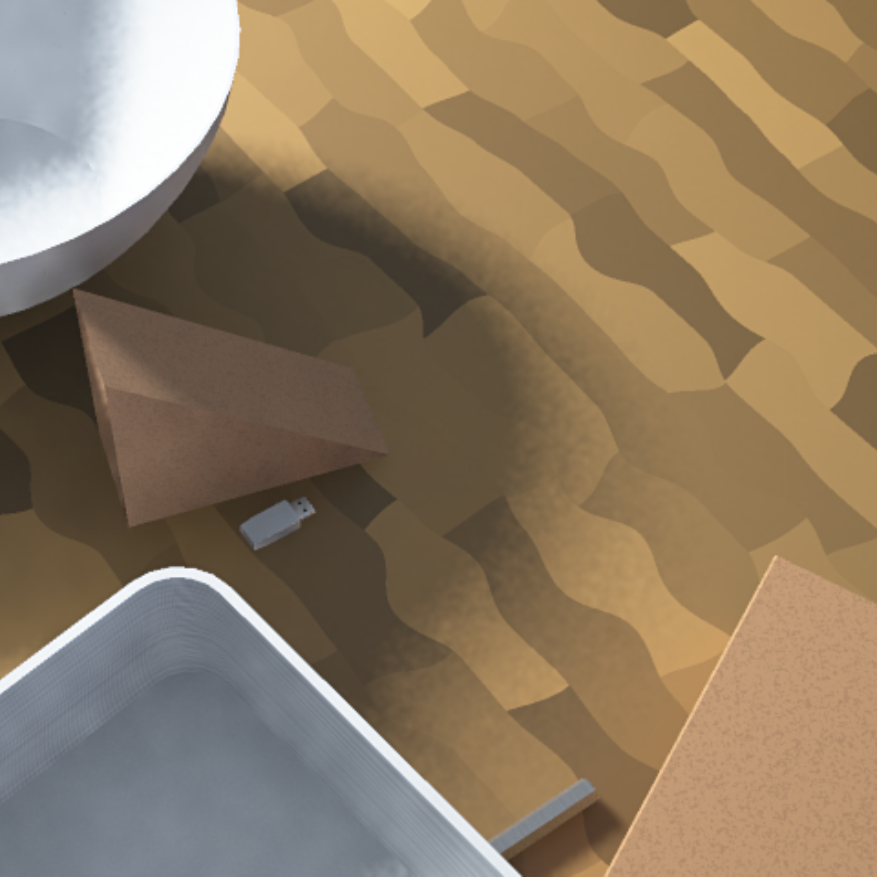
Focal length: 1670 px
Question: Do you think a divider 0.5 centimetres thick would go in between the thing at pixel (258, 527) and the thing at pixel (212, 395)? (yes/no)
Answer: yes

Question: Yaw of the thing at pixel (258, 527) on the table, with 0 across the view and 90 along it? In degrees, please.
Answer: 35°

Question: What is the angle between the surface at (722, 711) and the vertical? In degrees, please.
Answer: 90°

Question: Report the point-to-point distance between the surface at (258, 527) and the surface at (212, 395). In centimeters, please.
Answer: 5.5 centimetres

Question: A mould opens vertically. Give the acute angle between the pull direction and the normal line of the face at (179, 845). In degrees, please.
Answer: 0°

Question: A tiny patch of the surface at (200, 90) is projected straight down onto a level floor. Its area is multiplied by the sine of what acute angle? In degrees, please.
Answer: 30°

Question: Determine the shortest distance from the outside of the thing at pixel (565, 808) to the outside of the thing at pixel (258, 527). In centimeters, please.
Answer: 13.2 centimetres

